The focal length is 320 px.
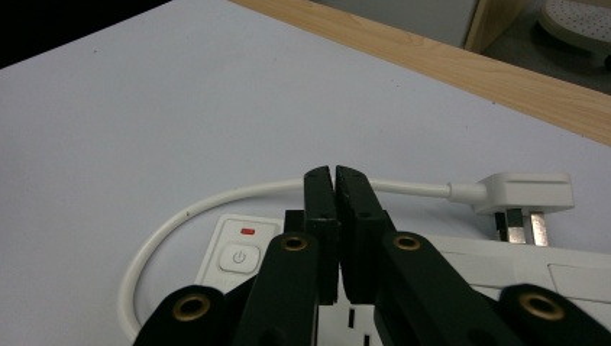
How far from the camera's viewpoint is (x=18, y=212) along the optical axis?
20.4 centimetres

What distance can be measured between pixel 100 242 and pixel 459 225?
8.15 inches

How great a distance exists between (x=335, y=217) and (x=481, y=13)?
1.389 meters

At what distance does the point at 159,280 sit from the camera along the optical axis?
16.6 cm

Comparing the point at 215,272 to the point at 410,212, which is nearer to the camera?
the point at 215,272

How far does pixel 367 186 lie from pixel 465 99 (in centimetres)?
19.7

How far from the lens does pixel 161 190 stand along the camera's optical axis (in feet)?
0.680

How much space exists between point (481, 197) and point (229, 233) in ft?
0.418

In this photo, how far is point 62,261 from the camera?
178mm

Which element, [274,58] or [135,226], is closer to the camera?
[135,226]

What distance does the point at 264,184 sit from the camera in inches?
7.38

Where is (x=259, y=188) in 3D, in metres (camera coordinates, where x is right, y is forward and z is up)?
(-0.027, 0.187, -0.009)

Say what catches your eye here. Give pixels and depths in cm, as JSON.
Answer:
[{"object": "power button", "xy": [239, 256], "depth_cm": 14.3}, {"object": "white plug", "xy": [526, 194], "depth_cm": 14.7}]

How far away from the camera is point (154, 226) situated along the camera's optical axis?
189 mm

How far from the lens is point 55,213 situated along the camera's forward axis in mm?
201

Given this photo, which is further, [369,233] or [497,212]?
[497,212]

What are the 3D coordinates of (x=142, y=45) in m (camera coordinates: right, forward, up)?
(-0.179, 0.344, 0.140)

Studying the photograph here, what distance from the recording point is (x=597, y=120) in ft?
0.813
